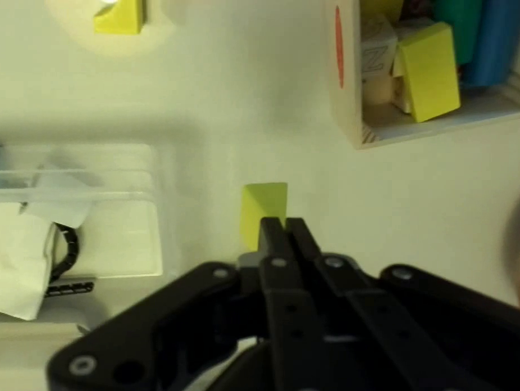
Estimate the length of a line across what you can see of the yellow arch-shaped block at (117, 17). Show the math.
True size ~ 3.4 cm
Edges: (94, 17), (145, 17)
Size in the image = 145 - 94 = 51 px
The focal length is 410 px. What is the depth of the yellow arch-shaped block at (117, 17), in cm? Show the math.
Distance = focal length * true size / size in the image = 410 * 3.4 / 51 = 27.3 cm
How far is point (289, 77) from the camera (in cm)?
32.1
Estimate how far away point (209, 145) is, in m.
0.352
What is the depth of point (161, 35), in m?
0.302
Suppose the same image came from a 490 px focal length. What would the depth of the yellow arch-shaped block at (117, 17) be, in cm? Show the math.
Distance = focal length * true size / size in the image = 490 * 3.4 / 51 = 32.7 cm
